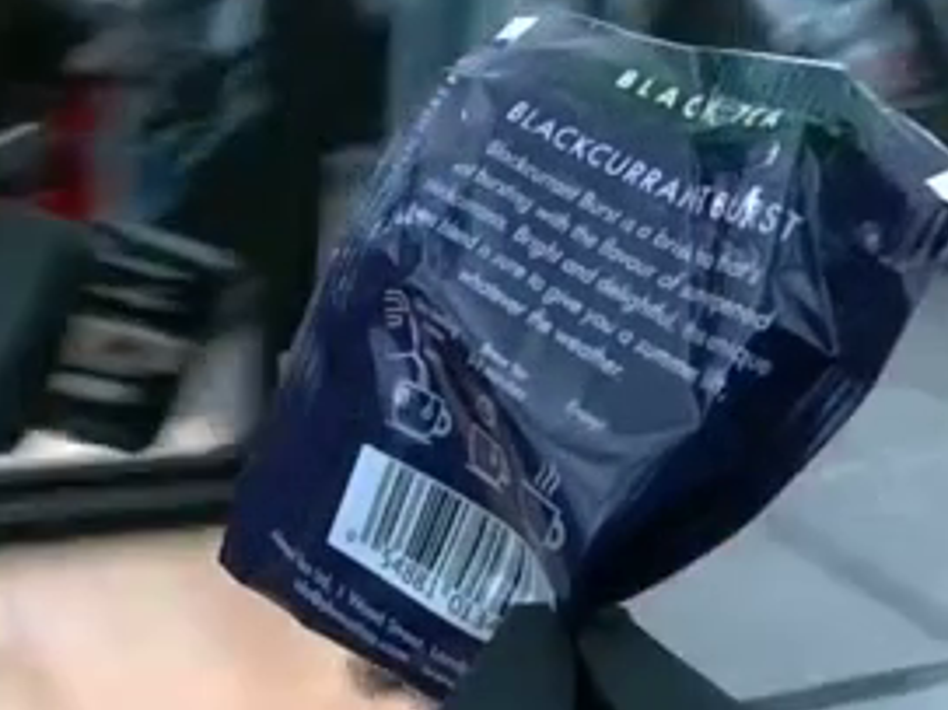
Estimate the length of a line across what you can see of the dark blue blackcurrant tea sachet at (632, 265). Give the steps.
Physical span ≈ 7.2 cm
Edges: (349, 648), (786, 58)
Apparent span = √((786 − 349)² + (648 − 58)²) = 734 px
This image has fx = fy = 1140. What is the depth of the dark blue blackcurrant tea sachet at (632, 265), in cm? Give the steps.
Distance from the camera = focal length × physical span ÷ apparent span = 1140 × 7.2 ÷ 734 = 11.2 cm
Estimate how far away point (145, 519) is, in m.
0.64
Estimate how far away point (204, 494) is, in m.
0.65
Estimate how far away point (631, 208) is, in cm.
10.7
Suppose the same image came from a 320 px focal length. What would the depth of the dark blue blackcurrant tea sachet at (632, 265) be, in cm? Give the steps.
Distance from the camera = focal length × physical span ÷ apparent span = 320 × 7.2 ÷ 734 = 3.1 cm
